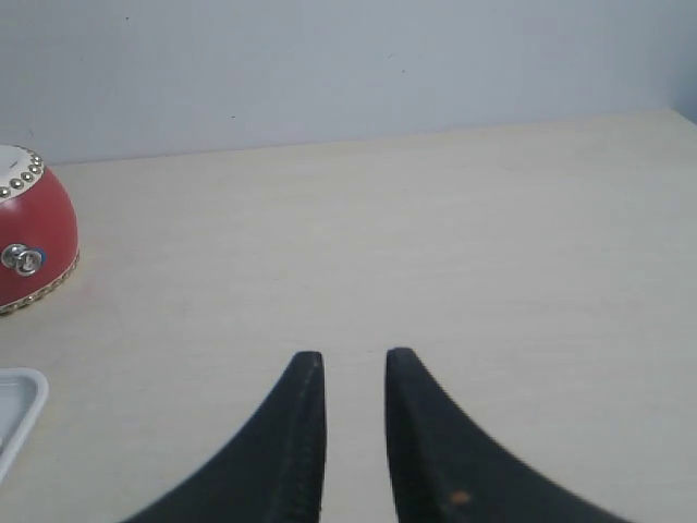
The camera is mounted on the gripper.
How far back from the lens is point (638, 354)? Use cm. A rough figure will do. 35
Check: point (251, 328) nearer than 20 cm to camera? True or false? False.
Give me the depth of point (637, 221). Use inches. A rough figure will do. 18
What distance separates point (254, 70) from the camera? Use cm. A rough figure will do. 61
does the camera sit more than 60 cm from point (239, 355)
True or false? False.
